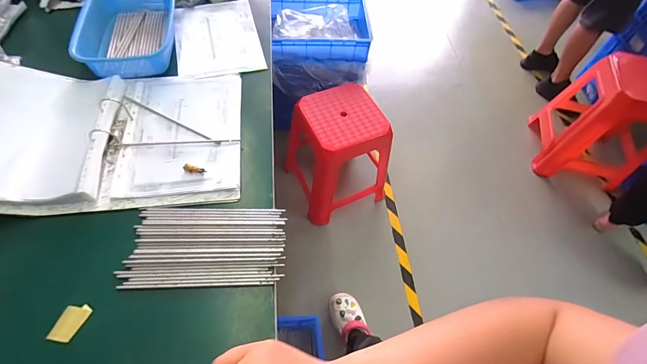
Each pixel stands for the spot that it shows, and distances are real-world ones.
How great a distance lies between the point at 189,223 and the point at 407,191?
1.755m

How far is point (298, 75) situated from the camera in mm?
1261

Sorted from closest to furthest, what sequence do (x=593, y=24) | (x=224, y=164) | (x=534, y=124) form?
(x=224, y=164)
(x=593, y=24)
(x=534, y=124)

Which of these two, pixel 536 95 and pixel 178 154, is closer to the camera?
pixel 178 154

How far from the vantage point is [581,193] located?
1404 mm

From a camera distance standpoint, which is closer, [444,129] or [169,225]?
[169,225]

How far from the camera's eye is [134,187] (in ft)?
2.069

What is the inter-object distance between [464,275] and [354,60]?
1332 mm

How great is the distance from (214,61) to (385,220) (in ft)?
2.895

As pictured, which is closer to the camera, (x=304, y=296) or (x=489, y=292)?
(x=304, y=296)

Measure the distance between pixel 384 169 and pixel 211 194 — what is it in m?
0.765

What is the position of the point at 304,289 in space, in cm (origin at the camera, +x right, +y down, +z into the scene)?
(-6.5, 37.8, 118.3)

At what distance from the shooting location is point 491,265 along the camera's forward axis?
1.761m

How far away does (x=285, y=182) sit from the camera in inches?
52.08

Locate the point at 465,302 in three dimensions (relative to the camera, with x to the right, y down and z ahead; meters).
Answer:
(0.773, 0.656, 1.840)

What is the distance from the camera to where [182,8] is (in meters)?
0.887

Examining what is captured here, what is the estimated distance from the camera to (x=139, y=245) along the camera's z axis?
0.577m

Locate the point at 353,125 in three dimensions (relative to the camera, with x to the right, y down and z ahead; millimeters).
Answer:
(98, -188, 1117)

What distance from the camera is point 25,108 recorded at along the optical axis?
66.1 centimetres

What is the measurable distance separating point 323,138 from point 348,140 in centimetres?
8.1

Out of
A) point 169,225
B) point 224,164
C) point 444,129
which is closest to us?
point 169,225

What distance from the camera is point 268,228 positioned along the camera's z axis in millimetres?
600

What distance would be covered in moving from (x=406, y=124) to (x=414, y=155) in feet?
0.663
